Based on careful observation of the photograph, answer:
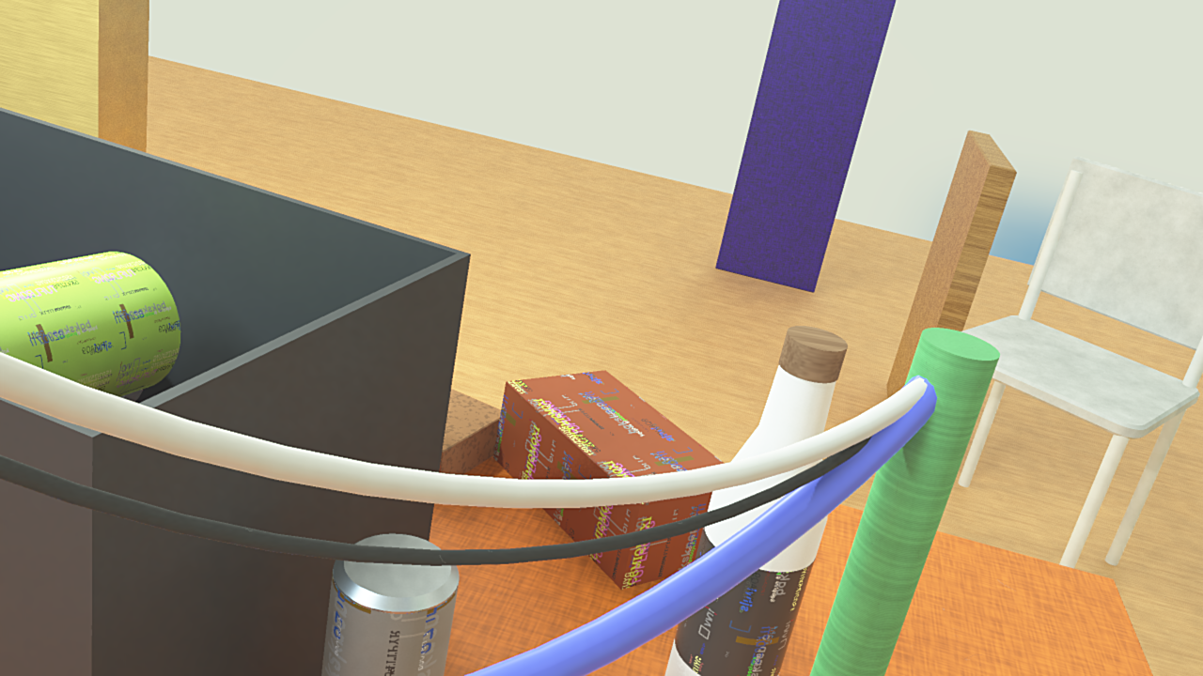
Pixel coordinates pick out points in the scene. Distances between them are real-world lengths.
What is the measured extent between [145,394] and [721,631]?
395 millimetres

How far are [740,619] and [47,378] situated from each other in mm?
435

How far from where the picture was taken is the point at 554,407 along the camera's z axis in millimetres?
765

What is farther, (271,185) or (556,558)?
(271,185)

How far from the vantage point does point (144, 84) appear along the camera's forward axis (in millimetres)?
2222

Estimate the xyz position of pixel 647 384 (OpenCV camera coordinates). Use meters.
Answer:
(0.124, 0.127, 2.890)

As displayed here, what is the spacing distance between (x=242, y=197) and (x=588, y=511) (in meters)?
0.298

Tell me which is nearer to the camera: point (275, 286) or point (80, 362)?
point (80, 362)

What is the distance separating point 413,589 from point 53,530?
0.138 metres

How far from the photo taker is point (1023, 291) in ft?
14.680

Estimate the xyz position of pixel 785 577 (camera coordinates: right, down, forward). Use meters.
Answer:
(0.093, 0.121, 0.536)

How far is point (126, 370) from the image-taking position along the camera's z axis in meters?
0.547

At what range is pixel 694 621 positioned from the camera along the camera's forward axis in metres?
0.563

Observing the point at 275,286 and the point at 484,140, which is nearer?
the point at 275,286

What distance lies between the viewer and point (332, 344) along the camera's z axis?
46.2 cm

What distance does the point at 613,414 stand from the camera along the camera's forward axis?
2.530 feet

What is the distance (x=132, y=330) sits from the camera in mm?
546
